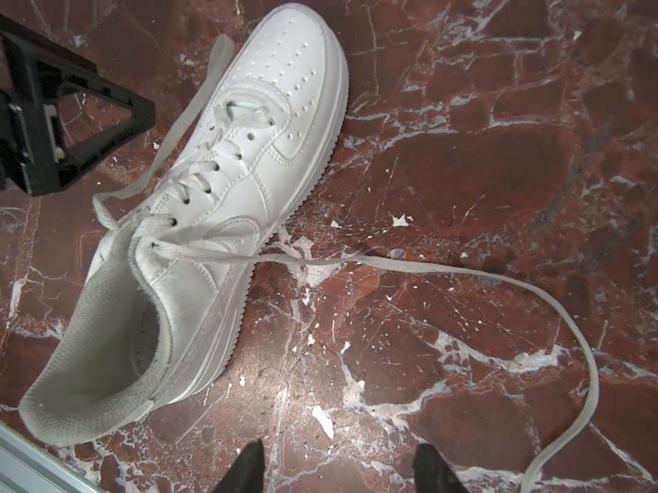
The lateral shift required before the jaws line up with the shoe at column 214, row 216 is 6.6cm left.
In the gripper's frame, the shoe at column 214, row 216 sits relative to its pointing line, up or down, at 3.8cm up.
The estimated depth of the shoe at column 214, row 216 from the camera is 17.7cm.
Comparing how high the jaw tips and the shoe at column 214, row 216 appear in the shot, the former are lower.
